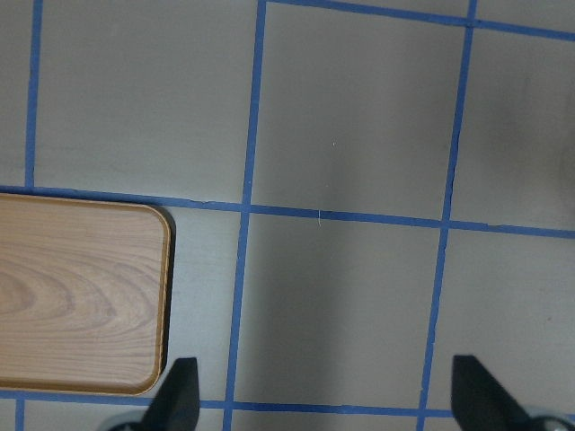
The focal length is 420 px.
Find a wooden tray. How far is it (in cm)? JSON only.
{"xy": [84, 264], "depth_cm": 47.4}
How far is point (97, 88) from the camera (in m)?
0.463
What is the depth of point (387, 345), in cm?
51.2
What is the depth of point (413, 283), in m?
0.508
